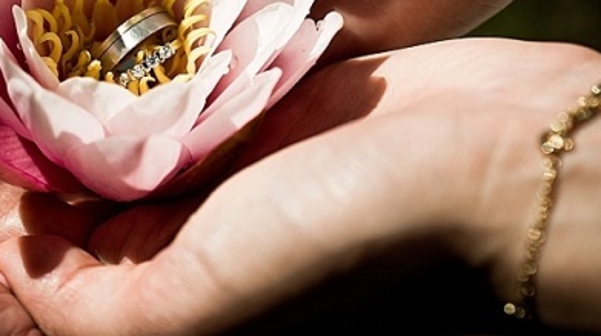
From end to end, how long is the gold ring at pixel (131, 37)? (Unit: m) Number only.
0.019
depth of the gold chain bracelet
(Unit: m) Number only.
0.330
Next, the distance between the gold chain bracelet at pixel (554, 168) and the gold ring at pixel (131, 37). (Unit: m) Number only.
0.098
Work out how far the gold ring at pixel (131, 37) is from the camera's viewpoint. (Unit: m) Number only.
0.367
